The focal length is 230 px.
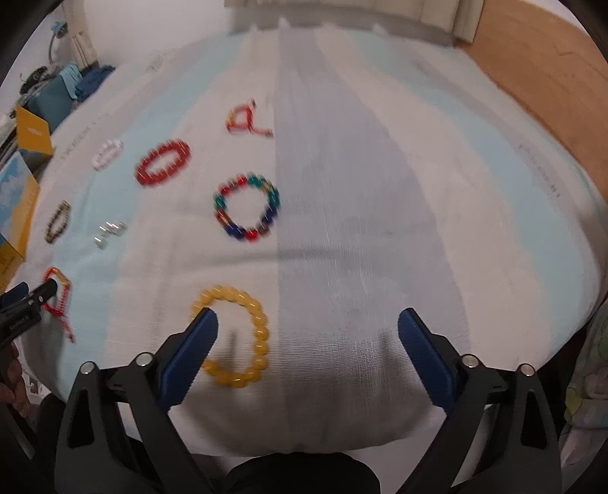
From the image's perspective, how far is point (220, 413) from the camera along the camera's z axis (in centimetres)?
11.6

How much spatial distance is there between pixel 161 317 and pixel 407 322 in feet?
0.54

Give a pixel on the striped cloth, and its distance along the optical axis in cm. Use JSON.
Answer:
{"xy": [342, 189], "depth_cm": 21.0}

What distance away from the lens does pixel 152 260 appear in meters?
0.17

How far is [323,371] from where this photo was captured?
0.14 meters

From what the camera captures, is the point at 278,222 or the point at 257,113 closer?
the point at 278,222

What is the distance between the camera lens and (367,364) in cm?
13.8

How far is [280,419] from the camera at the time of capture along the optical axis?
0.12 meters

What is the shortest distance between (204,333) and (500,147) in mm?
503

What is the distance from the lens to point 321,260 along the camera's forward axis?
174mm

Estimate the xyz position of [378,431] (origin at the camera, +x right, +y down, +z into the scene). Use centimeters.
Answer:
(4.5, 12.1, 11.4)

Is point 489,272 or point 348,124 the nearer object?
point 489,272

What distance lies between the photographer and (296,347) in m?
0.14

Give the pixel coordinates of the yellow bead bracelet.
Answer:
[257, 322]

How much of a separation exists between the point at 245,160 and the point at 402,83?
1.497 feet

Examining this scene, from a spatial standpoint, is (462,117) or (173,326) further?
(462,117)

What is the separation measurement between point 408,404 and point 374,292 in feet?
0.29

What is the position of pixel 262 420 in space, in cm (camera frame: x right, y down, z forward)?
(-3.1, 11.0, 11.7)

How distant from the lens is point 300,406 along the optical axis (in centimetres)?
12.3
